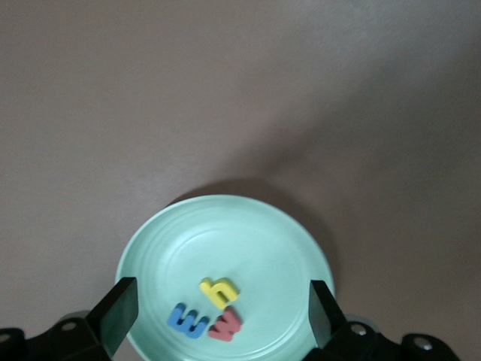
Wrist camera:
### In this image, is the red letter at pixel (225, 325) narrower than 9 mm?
No

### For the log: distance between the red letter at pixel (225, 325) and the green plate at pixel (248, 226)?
Around 10.4 cm

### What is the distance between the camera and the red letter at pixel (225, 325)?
Around 28.8 cm

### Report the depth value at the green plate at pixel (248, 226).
Around 27.2 cm

